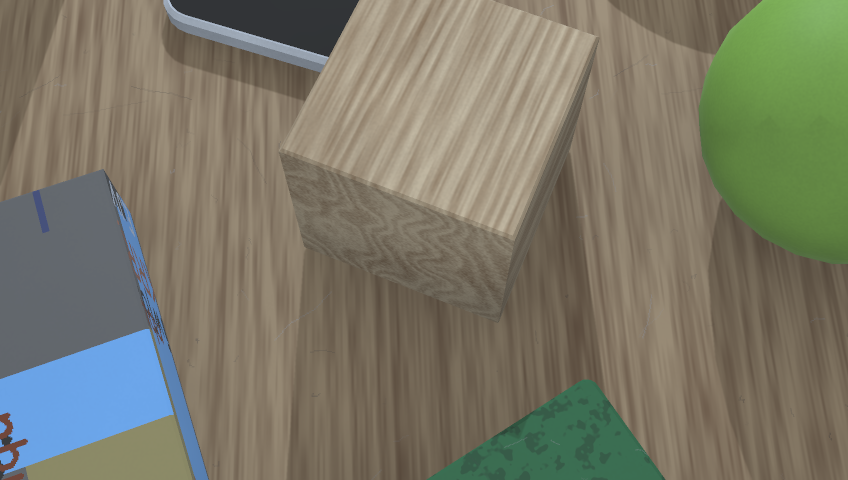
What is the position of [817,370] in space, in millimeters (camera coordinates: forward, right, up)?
(278, 104, -34)

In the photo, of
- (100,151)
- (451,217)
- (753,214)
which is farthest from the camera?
(100,151)

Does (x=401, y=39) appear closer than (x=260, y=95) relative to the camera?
Yes

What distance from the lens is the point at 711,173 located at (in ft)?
0.90

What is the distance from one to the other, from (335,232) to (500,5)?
70 millimetres

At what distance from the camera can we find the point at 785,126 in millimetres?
242

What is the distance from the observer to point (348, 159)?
238mm

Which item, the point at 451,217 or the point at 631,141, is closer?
the point at 451,217

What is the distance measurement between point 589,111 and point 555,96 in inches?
2.63

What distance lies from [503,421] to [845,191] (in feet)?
0.33

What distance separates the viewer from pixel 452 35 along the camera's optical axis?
0.824 ft

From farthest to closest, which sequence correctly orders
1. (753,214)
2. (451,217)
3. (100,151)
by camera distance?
(100,151)
(753,214)
(451,217)

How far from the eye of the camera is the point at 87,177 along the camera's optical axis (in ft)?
0.88

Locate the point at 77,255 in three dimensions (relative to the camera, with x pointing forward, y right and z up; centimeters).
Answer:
(25.9, -8.5, -0.4)

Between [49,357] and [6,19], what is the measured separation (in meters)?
0.13

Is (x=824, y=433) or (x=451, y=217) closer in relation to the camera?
(x=451, y=217)

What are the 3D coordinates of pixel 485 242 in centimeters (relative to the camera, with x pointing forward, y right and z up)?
(23.8, 1.4, -0.1)

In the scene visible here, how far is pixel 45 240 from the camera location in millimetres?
260

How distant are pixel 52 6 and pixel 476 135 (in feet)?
0.52

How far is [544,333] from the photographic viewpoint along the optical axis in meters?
0.28

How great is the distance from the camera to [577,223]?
0.29 meters

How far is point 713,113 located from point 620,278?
5.3cm

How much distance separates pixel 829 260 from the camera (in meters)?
0.26
